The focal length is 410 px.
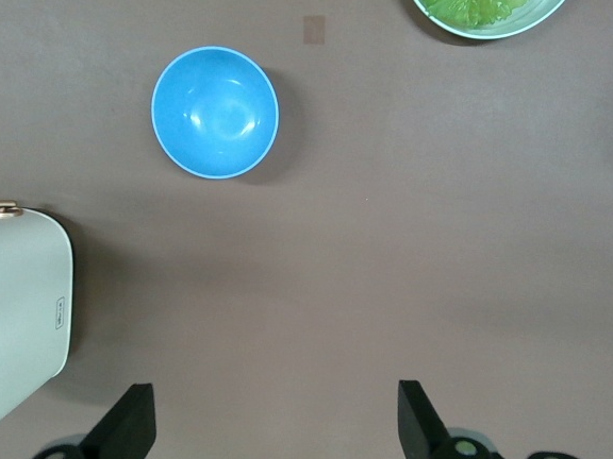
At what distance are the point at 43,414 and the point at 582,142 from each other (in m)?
0.795

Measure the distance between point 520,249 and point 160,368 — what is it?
1.627 feet

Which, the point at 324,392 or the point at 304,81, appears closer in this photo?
the point at 304,81

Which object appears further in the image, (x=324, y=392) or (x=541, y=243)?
(x=324, y=392)

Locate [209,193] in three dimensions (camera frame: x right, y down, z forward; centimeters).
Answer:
(-11.9, -4.4, 50.6)

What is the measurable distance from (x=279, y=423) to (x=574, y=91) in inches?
21.93

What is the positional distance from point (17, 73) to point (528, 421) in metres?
0.787

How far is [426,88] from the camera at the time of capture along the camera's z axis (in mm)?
472

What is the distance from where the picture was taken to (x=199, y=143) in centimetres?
47.6

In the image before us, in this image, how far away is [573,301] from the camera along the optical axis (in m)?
0.519

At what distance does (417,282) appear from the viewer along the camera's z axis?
0.520m

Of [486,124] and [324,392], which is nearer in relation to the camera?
[486,124]

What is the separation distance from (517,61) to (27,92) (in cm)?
57.1

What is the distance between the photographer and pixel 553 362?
0.537 meters

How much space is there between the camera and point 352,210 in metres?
0.504

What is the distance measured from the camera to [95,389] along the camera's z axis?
0.568 meters

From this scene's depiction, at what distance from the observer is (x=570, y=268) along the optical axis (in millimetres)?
510

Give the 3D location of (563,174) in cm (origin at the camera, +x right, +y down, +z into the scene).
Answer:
(30.4, -6.5, 48.7)

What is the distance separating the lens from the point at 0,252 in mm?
408

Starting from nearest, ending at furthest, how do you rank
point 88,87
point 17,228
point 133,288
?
point 17,228
point 88,87
point 133,288

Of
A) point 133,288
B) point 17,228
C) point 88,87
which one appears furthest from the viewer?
point 133,288

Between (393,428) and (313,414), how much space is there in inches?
4.43

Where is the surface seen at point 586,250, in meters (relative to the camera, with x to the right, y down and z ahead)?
(0.345, 0.026, 0.505)
